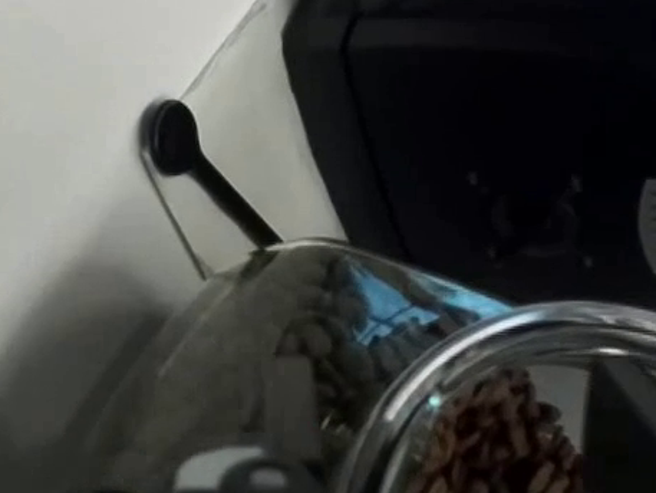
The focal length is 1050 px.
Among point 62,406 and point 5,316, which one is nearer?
point 5,316

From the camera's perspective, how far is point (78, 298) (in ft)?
0.909

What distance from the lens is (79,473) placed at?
0.862 ft

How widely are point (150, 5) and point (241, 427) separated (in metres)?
0.134

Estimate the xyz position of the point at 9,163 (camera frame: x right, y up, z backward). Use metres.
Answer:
(-0.077, 0.020, -0.252)

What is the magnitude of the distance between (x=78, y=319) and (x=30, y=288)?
0.068 ft

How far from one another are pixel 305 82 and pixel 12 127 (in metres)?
0.127

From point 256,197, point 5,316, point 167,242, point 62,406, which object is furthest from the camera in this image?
point 256,197

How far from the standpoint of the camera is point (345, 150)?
0.367 meters

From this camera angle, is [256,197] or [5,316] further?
[256,197]

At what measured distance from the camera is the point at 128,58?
287 mm

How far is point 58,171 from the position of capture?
0.267 metres

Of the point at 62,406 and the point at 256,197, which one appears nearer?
the point at 62,406

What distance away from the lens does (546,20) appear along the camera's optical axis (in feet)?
1.024

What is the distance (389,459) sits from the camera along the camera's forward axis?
19.1 cm

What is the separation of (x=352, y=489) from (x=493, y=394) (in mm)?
94

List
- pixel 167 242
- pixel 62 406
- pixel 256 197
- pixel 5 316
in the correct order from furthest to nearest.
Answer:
1. pixel 256 197
2. pixel 167 242
3. pixel 62 406
4. pixel 5 316

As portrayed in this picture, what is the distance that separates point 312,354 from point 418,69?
0.452ft

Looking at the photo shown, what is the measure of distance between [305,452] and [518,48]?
21.0cm

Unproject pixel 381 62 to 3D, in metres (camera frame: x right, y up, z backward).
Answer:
(0.016, 0.058, -0.337)

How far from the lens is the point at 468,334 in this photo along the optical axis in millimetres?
205

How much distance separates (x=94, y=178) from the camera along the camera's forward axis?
27.8cm

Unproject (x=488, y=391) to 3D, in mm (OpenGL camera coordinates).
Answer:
(41, -37, -270)
